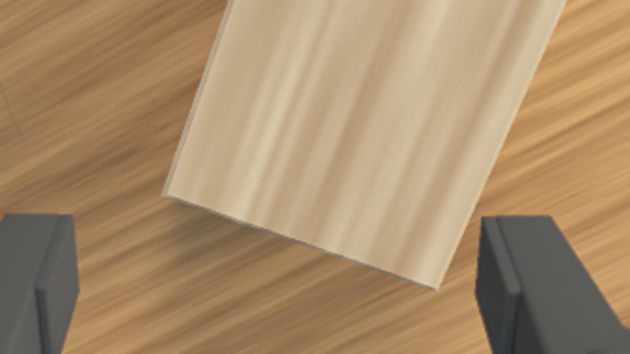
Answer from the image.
### Where along the depth axis is the block located at 364,75, counting from the camera? Answer in a sentence.
Its depth is about 20.9 centimeters.

### Find how much deeper the point at 265,261 is than the point at 295,0 in this image. Tell me briefly.
Roughly 7.4 centimeters farther from the camera.

### How far is the point at 450,231 from me, looking through this camera? Answer in a sentence.
That's 21.9 centimeters.

### From the block located at 364,75, how far is the point at 10,190? Tell me briefly.
roughly 10.8 centimeters

### Tell me the distance from the camera to the point at 112,267. Answer in a sentence.
It's 28.0 centimeters away.

### How far does the camera sit from the point at 563,196? Answer in a sentence.
I'd estimate 27.2 centimeters.

### As seen in the photo, which lies farther from the camera: the point at 429,105 or the point at 10,190? Answer in a sentence.
The point at 10,190 is farther.

